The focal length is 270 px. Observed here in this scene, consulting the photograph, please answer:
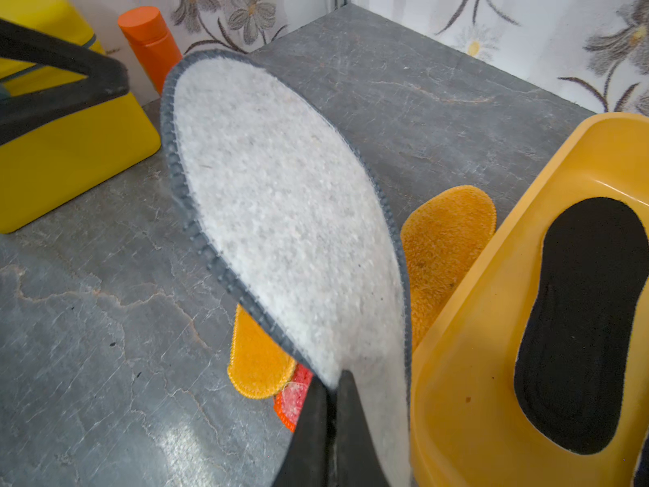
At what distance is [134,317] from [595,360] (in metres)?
0.391

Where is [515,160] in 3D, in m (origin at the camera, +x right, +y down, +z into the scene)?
(0.231, -0.094, 0.327)

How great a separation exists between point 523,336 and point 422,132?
25.6cm

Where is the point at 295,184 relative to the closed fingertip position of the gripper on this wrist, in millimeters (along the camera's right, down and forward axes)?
(-13, -71, 15)

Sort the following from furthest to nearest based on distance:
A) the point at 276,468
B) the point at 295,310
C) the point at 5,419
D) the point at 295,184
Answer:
the point at 5,419, the point at 276,468, the point at 295,184, the point at 295,310

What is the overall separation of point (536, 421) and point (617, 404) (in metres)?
0.057

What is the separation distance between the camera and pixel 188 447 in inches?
8.42

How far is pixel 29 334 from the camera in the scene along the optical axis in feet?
0.881

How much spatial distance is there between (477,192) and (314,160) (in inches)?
9.67

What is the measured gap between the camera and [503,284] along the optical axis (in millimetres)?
243

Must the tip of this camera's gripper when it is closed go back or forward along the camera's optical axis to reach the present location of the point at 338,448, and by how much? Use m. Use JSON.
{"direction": "back", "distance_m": 0.032}

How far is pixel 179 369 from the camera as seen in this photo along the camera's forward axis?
0.242m

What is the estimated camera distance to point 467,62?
0.430m

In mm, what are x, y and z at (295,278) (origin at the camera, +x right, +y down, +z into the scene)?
(-9, 10, 91)

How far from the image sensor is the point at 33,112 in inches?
4.59

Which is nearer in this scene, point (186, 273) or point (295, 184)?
point (295, 184)

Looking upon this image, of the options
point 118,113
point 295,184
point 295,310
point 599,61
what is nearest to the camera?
point 295,310

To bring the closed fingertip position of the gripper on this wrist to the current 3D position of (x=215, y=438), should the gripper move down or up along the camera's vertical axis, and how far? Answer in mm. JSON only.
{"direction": "down", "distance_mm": 91}

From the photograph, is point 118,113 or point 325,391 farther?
point 118,113

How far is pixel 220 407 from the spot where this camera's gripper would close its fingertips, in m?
0.171

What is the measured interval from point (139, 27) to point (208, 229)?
1.278ft

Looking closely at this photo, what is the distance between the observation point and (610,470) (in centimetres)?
18.3

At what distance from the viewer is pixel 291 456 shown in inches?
2.54

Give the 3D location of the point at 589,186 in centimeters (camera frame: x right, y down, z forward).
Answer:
(27.8, -5.6, 28.2)

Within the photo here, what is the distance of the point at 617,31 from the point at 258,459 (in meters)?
0.576

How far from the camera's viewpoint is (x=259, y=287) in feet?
0.271

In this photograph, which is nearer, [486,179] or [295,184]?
[295,184]
